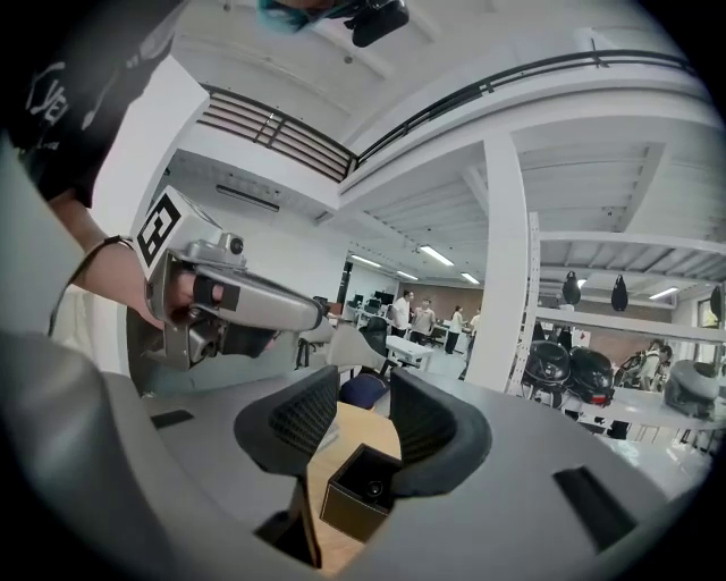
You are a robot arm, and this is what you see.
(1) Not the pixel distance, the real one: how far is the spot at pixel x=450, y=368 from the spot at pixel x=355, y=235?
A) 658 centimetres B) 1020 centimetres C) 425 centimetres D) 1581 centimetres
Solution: C
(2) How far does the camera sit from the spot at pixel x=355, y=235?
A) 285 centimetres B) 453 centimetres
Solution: B
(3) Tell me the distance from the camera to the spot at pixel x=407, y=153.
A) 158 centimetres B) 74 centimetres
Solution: A
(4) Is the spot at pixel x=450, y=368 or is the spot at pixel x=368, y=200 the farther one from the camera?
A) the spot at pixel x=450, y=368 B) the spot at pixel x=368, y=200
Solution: A
